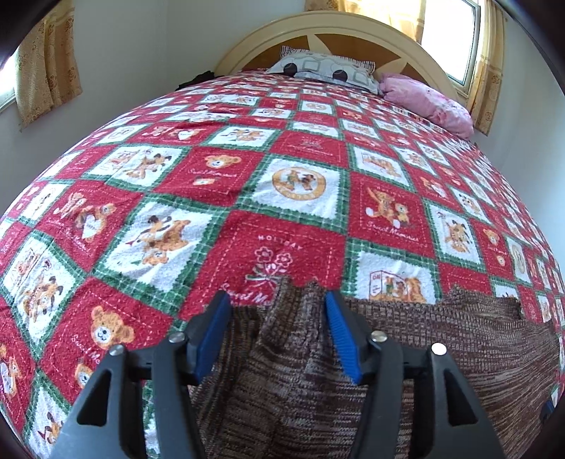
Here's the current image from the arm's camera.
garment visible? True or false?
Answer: true
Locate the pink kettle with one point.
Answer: There isn't a pink kettle in this view.
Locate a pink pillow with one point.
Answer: (427, 99)
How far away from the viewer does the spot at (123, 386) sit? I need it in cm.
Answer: 4.2 cm
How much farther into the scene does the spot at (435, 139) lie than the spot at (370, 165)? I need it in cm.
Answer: 22.1 cm
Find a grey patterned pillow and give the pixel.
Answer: (325, 69)
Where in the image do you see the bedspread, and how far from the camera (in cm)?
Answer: (247, 176), 19.4 cm
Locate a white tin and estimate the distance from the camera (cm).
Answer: There isn't a white tin in this view.
